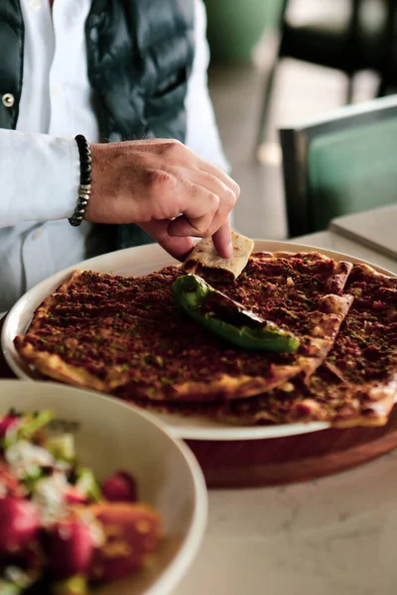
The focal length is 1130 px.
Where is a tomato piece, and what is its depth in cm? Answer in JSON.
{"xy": [124, 538], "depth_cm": 63.6}
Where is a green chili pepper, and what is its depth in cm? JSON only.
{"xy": [229, 317], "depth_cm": 83.2}
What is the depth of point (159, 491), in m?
0.68
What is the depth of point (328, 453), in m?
0.77
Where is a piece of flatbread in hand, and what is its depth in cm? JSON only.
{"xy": [216, 262], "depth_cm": 95.0}
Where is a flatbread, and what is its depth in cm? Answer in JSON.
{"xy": [170, 340], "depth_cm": 84.1}
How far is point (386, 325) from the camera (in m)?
0.88
